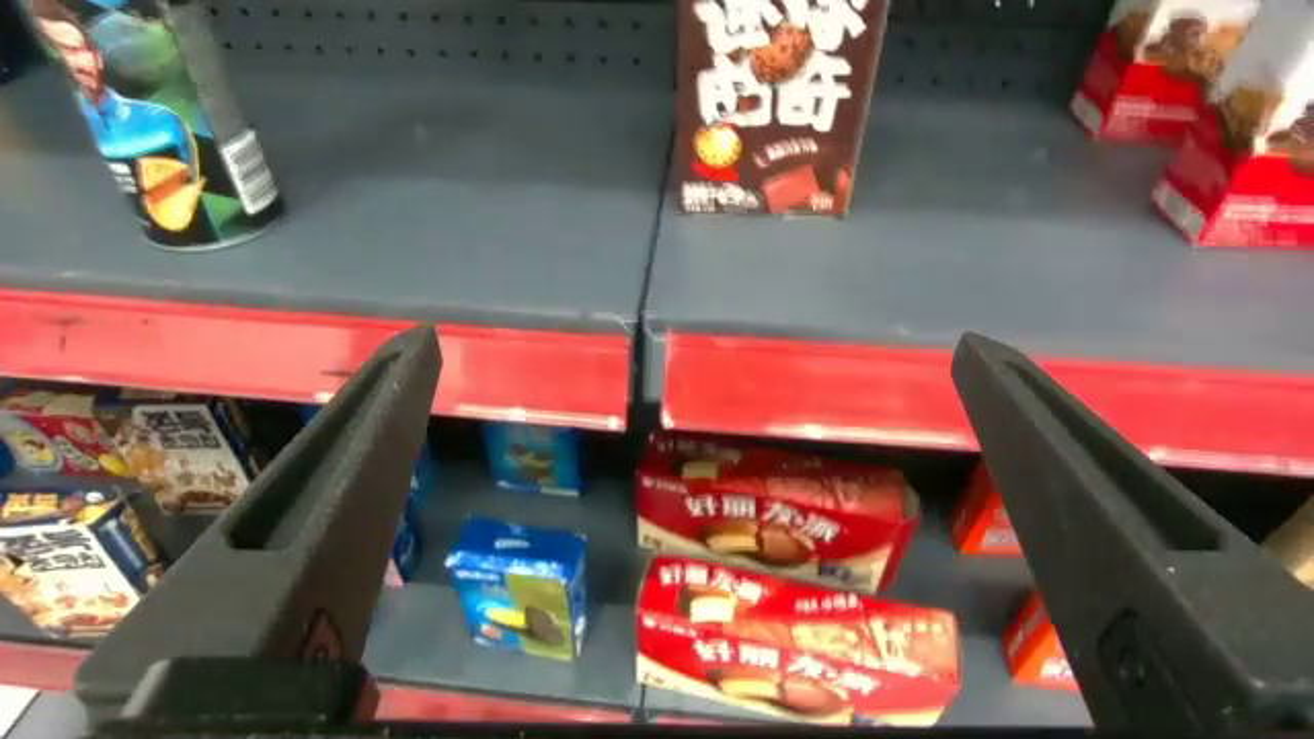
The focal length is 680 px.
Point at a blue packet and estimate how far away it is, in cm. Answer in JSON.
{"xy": [520, 586], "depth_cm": 50.7}
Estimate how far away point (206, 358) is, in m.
0.30
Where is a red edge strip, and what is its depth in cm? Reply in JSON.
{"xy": [514, 360], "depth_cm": 29.0}
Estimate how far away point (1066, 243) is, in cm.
35.5
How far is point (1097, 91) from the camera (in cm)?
44.4
